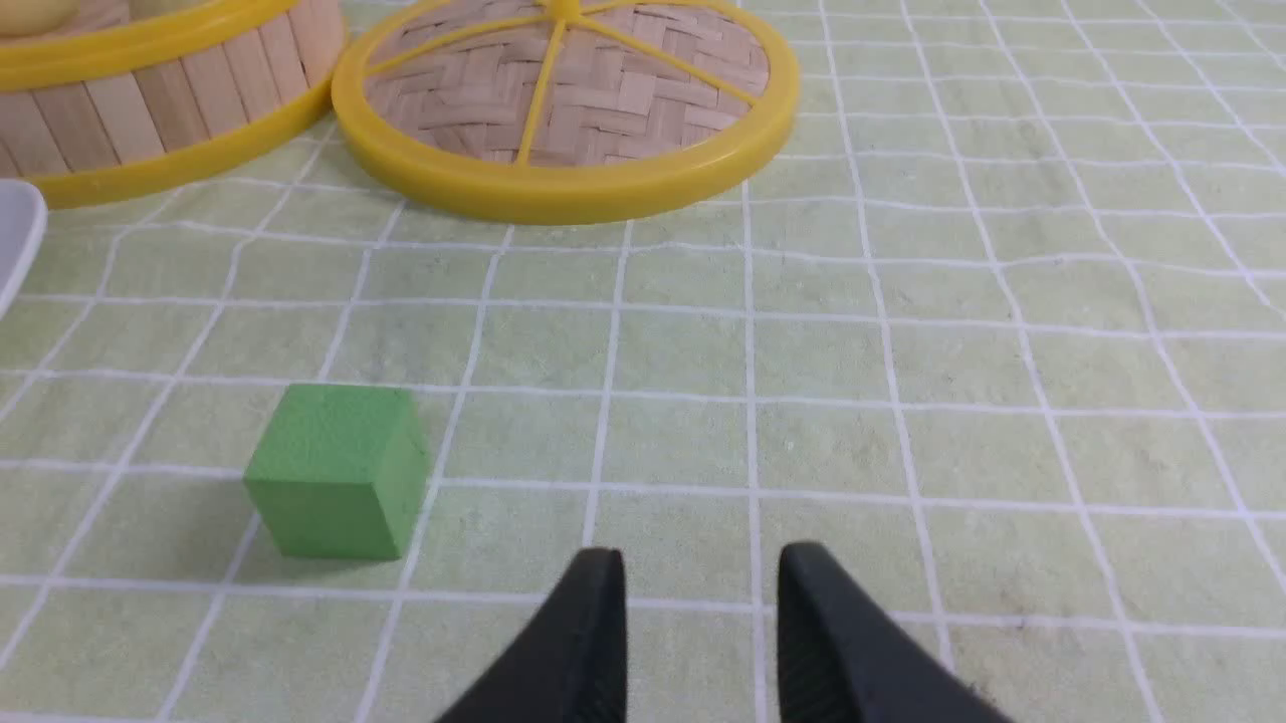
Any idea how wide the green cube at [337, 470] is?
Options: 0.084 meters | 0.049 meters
0.049 meters
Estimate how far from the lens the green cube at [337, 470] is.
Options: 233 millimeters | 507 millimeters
233 millimeters
